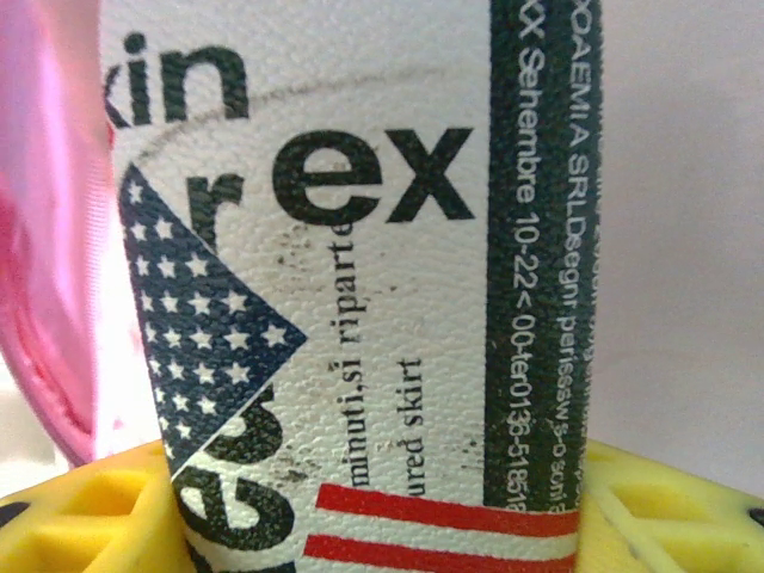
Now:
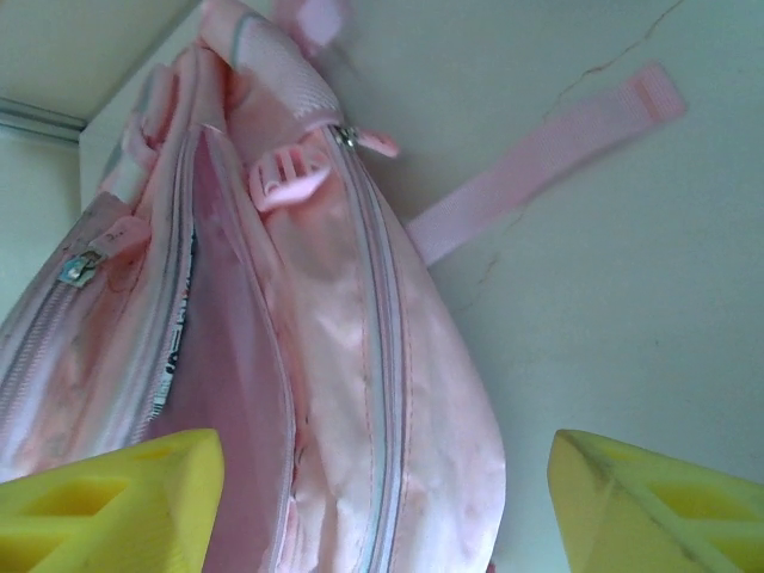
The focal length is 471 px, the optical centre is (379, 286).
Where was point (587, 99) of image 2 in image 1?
out of view
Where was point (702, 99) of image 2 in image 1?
out of view
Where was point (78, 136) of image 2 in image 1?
out of view
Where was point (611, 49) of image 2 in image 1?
out of view
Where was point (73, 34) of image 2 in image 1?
out of view
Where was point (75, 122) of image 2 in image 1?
out of view
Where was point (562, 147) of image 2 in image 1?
out of view
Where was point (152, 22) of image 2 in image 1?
out of view
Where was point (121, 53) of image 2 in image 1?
out of view
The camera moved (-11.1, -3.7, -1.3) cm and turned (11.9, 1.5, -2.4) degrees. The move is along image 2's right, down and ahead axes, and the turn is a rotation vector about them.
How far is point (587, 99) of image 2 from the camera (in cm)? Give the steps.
In image 1: out of view, so can't triangulate
Depth by eye ~ 21.1 cm
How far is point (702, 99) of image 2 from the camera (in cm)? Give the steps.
In image 1: out of view, so can't triangulate
Depth by eye ~ 18.2 cm
